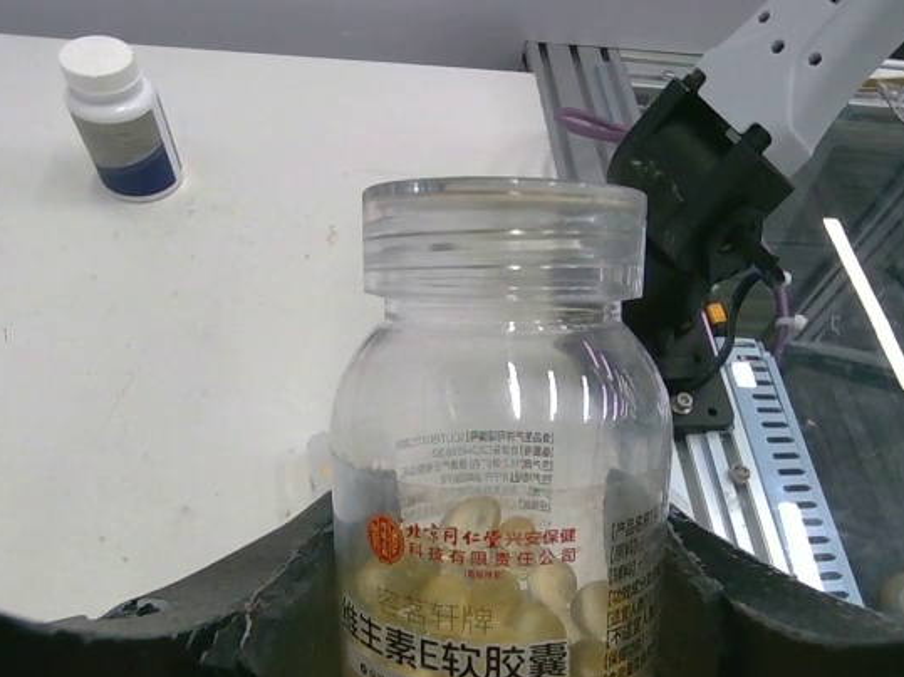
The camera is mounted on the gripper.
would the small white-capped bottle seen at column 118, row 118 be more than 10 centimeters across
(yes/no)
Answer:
no
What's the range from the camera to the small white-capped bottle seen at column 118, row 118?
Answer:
The camera is 0.383 meters from the small white-capped bottle seen at column 118, row 118.
